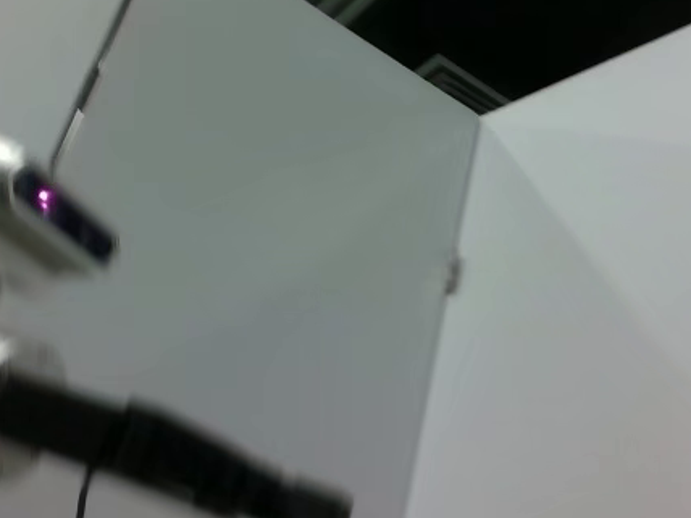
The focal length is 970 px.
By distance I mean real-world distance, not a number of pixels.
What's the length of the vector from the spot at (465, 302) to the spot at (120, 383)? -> About 34.7 cm.
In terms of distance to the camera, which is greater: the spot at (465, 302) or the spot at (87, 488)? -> The spot at (465, 302) is more distant.
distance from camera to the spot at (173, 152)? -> The camera is 85.8 cm from the spot at (173, 152).
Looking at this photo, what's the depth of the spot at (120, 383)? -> It's roughly 77.9 cm from the lens.
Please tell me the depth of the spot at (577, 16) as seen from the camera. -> I'd estimate 274.3 cm.
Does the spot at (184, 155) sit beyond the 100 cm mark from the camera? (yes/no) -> no
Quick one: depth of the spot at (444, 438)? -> The depth is 88.9 cm.
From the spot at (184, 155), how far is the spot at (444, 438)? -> Straight line: 34.3 cm.
